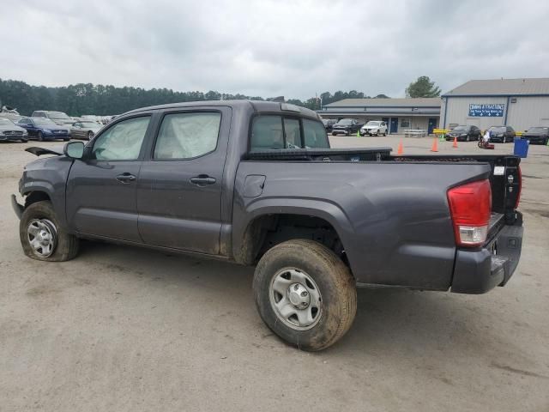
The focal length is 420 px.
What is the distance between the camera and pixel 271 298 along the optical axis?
3141 mm

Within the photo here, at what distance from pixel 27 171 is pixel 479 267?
15.6 feet

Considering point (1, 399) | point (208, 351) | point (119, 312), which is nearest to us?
point (1, 399)

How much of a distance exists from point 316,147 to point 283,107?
81 centimetres

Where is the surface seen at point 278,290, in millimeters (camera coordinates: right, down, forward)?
(29, 629, 3121)

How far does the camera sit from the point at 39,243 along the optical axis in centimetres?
485

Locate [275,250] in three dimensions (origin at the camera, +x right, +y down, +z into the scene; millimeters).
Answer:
(10, 330, 3135)

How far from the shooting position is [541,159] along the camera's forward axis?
1989 centimetres

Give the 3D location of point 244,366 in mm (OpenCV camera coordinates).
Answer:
(-202, 1094, 2867)

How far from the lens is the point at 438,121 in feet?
206

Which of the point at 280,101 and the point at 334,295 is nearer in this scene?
the point at 334,295

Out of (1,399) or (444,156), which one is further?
(444,156)

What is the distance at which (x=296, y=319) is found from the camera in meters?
3.08

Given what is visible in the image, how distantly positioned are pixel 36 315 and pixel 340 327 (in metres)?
2.56

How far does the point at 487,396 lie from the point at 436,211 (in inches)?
46.6

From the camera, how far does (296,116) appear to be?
4250 mm

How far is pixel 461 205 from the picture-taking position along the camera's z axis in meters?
2.49

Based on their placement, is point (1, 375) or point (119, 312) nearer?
point (1, 375)

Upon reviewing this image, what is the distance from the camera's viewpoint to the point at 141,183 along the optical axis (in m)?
3.86

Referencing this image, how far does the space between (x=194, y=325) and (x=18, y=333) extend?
1.34 m

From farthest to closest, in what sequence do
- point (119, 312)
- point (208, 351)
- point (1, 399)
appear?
point (119, 312), point (208, 351), point (1, 399)

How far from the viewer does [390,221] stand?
2660mm

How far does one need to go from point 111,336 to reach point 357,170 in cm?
223
